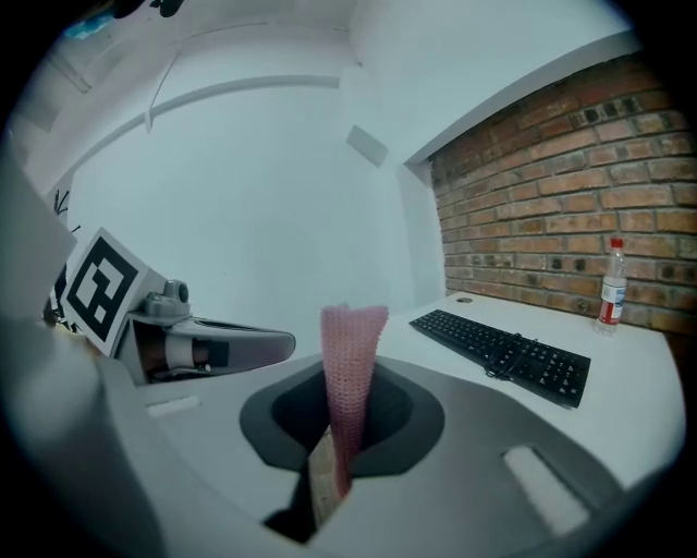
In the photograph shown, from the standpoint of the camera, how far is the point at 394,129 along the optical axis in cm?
64.9

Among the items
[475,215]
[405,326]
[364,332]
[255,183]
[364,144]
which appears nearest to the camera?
[364,332]

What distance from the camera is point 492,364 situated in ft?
0.73

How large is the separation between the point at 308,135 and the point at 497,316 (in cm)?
113.4

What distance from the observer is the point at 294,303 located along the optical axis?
748 millimetres

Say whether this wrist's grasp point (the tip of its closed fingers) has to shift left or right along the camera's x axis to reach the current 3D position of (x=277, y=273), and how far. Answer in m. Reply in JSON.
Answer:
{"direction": "left", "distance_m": 0.325}

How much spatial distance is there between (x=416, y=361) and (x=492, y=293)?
19.47 inches

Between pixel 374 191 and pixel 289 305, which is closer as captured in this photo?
pixel 289 305

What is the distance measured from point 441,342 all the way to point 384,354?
0.15 meters

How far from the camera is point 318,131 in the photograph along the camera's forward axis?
2.329 ft

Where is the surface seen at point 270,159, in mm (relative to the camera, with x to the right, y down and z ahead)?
(-384, -557, 661)

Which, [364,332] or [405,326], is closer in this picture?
[364,332]

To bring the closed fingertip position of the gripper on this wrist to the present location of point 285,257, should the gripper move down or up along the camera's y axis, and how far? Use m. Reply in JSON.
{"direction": "up", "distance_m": 0.128}

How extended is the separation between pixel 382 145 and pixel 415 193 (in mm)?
288

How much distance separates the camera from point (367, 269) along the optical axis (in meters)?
0.84

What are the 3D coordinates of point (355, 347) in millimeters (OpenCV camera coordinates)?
(3, 32, 70)

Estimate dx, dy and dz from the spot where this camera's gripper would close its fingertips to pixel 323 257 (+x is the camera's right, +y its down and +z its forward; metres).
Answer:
(-0.115, -0.131, 0.666)

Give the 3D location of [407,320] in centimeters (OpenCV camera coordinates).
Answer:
(19.9, 16.1, 53.5)

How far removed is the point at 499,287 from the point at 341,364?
739 mm

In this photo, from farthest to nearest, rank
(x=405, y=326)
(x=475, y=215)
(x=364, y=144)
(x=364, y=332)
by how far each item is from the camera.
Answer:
(x=364, y=144) → (x=475, y=215) → (x=405, y=326) → (x=364, y=332)

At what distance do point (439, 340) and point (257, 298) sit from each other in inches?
28.79

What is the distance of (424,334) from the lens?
42.6 centimetres

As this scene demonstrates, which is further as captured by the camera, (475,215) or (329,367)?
(475,215)

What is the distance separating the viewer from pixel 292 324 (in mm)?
751

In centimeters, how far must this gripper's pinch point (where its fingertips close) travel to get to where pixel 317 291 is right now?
68.6

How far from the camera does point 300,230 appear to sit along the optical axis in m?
0.73

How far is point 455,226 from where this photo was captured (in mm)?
671
